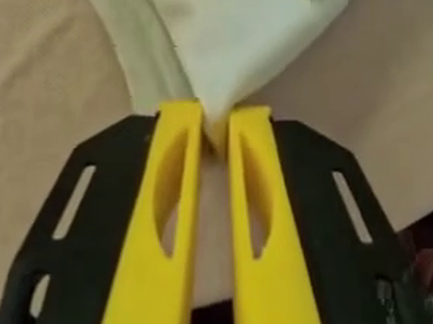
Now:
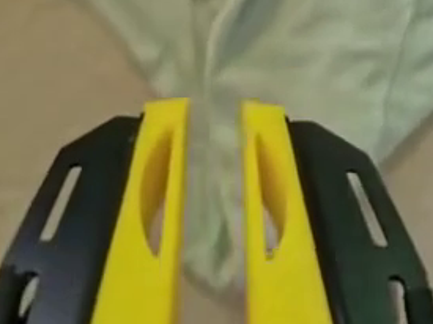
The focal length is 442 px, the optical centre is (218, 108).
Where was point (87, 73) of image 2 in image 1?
out of view
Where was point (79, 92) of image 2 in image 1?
out of view
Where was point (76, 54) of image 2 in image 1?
out of view
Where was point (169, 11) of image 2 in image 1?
out of view
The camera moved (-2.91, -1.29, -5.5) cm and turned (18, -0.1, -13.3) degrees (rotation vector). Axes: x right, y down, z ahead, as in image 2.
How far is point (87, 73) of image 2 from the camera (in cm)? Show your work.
In image 1: out of view, so can't triangulate
Depth ≈ 25.1 cm
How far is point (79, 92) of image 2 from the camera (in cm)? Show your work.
In image 1: out of view, so can't triangulate
Depth ≈ 24.7 cm
